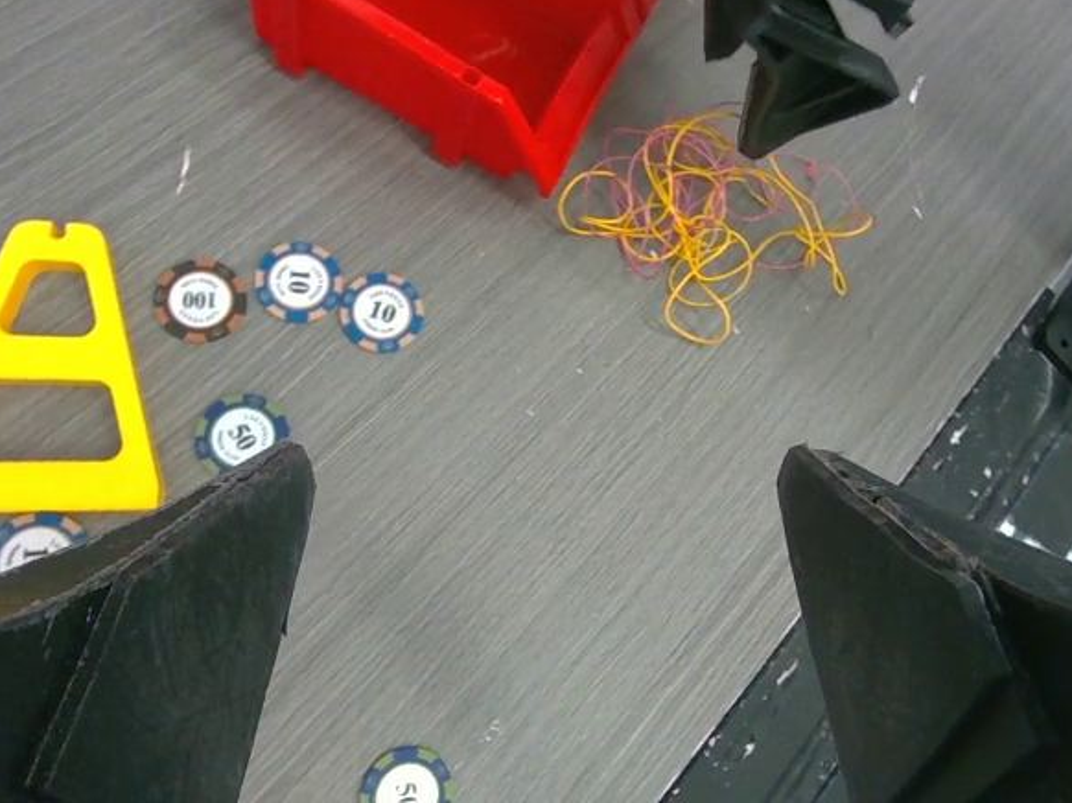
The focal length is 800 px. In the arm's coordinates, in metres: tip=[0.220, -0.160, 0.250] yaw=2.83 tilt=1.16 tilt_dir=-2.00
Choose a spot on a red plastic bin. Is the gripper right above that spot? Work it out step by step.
Red plastic bin: pixel (466, 19)
Where the gripper would land: (429, 536)
Gap right in the picture ≈ 0.005 m
Gap up in the picture ≈ 0.280 m
Picture right, in the arm's axes = (cos(yaw), sin(yaw)) = (cos(2.83), sin(2.83)) = (-0.952, 0.307)
Picture up, in the arm's axes = (-sin(yaw), cos(yaw)) = (-0.307, -0.952)
Move = gap right · picture right + gap up · picture up = 0.005 · (-0.952, 0.307) + 0.280 · (-0.307, -0.952) = (-0.091, -0.265) m
New position = tip + move = (0.220, -0.160) + (-0.091, -0.265) = (0.129, -0.425) m
Distance to move = √((-0.091)² + (-0.265)²) = 0.280 m
Lined up (within 0.02 m)? 0.280 ≥ 0.02, so no
